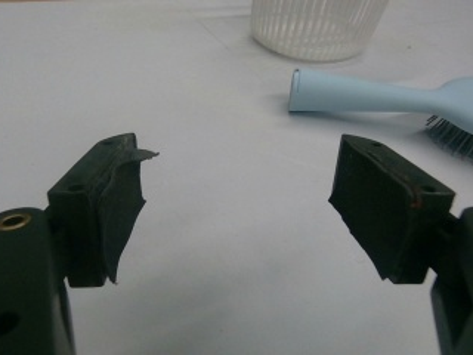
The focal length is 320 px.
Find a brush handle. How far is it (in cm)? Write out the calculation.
Position in the image: (327, 92)
Edges: (292, 90), (438, 92)
Size in the image = sqrt((438 - 292)**2 + (92 - 90)**2) = 146 px
True size ~ 10.3 cm
Depth = focal length * true size / size in the image = 320 * 10.3 / 146 = 22.6 cm
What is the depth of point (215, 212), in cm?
17.3
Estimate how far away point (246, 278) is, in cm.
14.8
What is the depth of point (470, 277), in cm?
6.2
